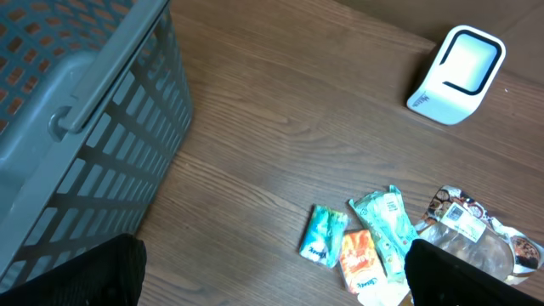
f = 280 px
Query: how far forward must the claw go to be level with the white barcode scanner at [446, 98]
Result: Ignoring sideways offset, the white barcode scanner is ahead of the fingertips along the gripper's axis by 33.6 cm.
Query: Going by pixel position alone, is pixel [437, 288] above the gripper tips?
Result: No.
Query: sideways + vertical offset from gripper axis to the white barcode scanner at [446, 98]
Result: The sideways and vertical offset from the gripper's axis to the white barcode scanner at [446, 98] is 26.1 cm to the right and 3.3 cm down.
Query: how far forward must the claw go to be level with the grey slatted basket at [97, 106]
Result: Ignoring sideways offset, the grey slatted basket is ahead of the fingertips along the gripper's axis by 8.7 cm.
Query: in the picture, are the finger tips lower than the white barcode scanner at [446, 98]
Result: Yes.
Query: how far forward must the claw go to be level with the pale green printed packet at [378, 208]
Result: Ignoring sideways offset, the pale green printed packet at [378, 208] is ahead of the fingertips along the gripper's axis by 25.6 cm.
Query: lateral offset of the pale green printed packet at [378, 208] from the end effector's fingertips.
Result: Lining my fingers up with the pale green printed packet at [378, 208] takes a sideways move of 15.5 cm to the right.
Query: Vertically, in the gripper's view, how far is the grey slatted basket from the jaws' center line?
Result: For the arm to point straight at the grey slatted basket, its up/down shift in the gripper's own frame is 2.6 cm up.
